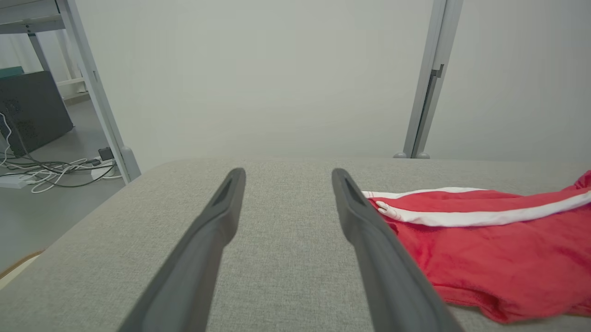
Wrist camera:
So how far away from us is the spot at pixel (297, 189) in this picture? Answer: 33.3 centimetres
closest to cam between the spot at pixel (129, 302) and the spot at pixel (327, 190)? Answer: the spot at pixel (129, 302)
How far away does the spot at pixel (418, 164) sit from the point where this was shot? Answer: 39.2 centimetres
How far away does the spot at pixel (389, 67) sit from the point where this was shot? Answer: 61.2 centimetres
